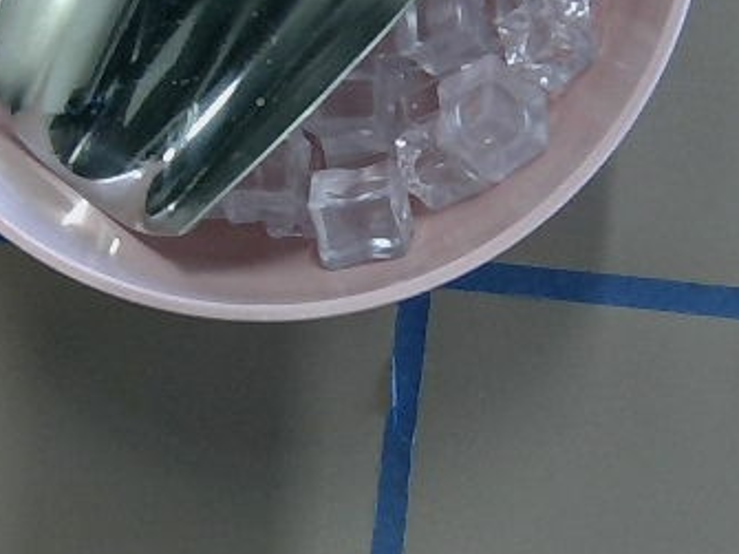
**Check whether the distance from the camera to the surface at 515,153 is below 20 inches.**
yes

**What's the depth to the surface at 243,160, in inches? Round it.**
That's 10 inches.

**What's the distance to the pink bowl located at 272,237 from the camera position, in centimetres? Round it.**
It's about 29 centimetres away.

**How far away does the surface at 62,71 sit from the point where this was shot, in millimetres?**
260 millimetres or so.

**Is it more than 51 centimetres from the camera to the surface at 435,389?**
no

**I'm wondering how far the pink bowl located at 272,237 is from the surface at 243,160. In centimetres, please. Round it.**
Roughly 3 centimetres in a straight line.

